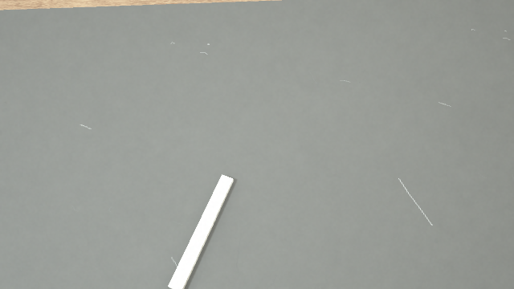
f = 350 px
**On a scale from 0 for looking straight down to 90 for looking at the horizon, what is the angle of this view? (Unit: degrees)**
31°.

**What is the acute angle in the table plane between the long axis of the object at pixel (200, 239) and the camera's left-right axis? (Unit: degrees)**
69°.

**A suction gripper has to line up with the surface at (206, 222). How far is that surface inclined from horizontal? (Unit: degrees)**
0°.

